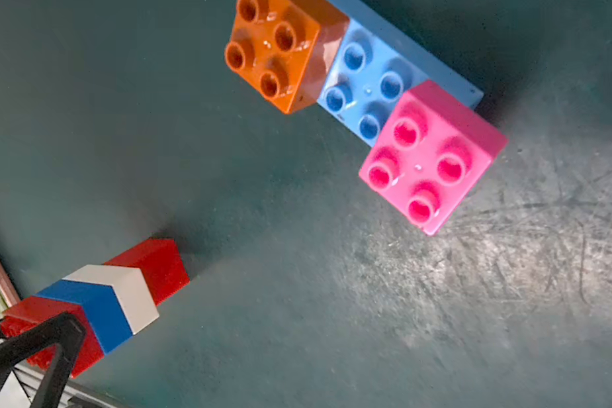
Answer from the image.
- Suppose the pink brick seen at (431, 154) is moved to where the orange brick seen at (281, 40) now sits. Which way does it go in the image, left or right? Format: JSON
- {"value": "left"}
- If the image were wrongly displayed as its mirror image, which way would one look from the orange brick seen at (281, 40) to find the pink brick seen at (431, 154), left or right? Format: JSON
- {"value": "left"}
